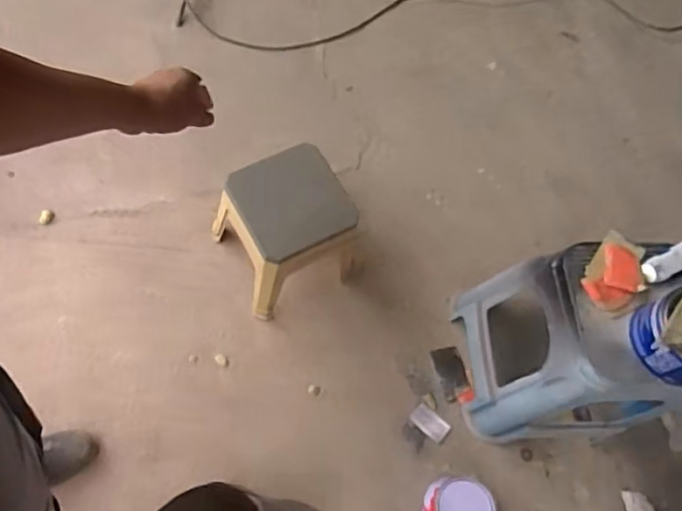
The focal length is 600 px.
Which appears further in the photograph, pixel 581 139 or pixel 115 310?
pixel 581 139

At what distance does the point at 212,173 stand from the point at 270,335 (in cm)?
48.2

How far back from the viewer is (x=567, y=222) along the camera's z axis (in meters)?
1.733

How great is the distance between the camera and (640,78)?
1.934 meters

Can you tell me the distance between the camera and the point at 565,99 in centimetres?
188.6

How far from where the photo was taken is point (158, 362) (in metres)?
1.437

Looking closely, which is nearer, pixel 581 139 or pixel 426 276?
pixel 426 276

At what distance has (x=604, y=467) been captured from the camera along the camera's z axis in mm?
1479

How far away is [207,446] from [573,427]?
80.9 cm

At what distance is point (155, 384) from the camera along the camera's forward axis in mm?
1417

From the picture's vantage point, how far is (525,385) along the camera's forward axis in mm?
1280

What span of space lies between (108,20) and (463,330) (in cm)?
135.6

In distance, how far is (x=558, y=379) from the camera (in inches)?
46.47

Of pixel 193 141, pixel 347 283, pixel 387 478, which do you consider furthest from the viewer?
pixel 193 141

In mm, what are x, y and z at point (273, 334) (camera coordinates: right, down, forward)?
(-172, 197, 1494)

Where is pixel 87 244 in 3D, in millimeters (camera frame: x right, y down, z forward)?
(-665, -28, 1504)

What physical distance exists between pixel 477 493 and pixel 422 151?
0.920 m

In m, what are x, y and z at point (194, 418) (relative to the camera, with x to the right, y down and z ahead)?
(-0.344, 0.382, 1.389)

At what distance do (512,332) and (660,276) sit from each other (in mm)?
501

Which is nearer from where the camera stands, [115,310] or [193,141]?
[115,310]

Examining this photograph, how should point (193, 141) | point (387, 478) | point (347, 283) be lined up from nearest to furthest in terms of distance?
point (387, 478) < point (347, 283) < point (193, 141)

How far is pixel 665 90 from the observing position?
1921mm

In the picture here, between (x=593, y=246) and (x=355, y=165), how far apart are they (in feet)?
2.324
